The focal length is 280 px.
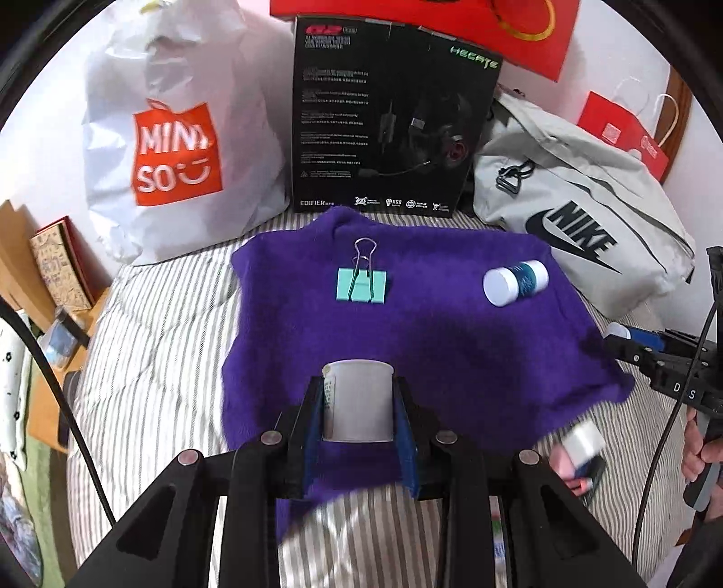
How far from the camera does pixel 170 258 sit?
0.847 ft

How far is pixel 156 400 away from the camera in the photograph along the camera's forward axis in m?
0.173

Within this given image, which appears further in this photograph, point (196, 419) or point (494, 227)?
point (494, 227)

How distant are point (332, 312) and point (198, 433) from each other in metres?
0.146

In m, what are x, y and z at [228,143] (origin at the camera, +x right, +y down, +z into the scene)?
(-0.101, -0.133, 0.170)

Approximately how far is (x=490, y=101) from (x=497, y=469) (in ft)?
1.078

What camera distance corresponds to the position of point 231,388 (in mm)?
153

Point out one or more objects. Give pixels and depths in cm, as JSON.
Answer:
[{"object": "small white plastic cup", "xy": [359, 400], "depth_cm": 10.0}, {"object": "teal binder clip", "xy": [363, 283], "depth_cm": 23.5}, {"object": "striped bed", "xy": [154, 361], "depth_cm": 19.2}, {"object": "black headset box", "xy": [388, 126], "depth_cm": 23.8}, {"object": "white shopping bag", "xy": [180, 135], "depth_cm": 14.2}, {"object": "purple towel", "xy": [451, 347], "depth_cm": 22.3}]

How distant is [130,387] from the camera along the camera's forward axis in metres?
0.174

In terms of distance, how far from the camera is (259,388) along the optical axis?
0.164m

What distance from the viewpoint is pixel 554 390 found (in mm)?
203

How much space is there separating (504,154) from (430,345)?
0.864 ft

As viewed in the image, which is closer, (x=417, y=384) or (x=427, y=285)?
(x=417, y=384)

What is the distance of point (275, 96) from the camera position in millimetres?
201

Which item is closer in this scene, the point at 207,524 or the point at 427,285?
the point at 207,524

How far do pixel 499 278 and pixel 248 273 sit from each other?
0.734 ft

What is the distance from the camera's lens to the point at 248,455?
65 mm

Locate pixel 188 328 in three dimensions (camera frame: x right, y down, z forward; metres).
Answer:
(-0.151, 0.013, 0.214)
